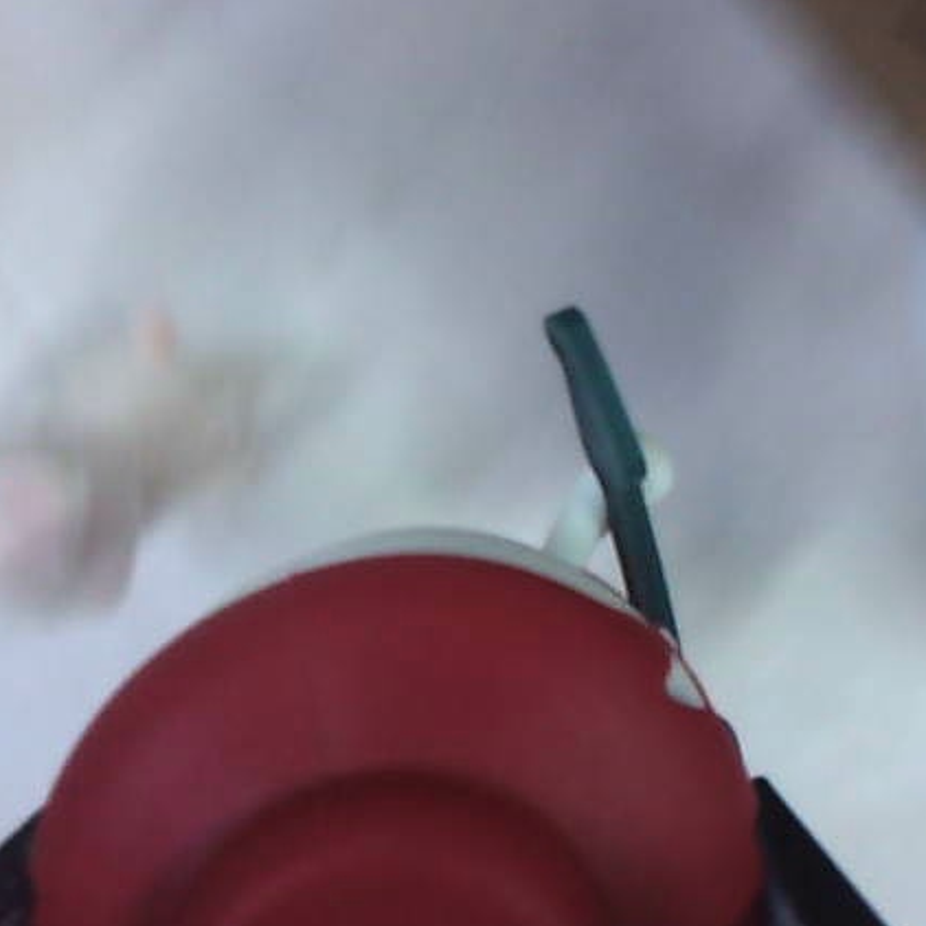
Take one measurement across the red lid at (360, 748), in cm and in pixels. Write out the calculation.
Actual span ≈ 5.4 cm
Endpoints: (77, 748), (736, 748)
Apparent span = 736 − 77 = 659 px
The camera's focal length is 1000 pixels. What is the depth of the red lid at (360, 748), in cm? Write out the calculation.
Distance from the camera = focal length × actual span ÷ apparent span = 1000 × 5.4 ÷ 659 = 8.2 cm
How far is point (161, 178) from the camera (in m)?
0.197
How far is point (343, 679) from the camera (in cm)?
7.7
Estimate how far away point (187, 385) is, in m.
0.194
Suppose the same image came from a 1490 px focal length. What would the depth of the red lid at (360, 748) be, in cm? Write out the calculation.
Distance from the camera = focal length × actual span ÷ apparent span = 1490 × 5.4 ÷ 659 = 12.2 cm
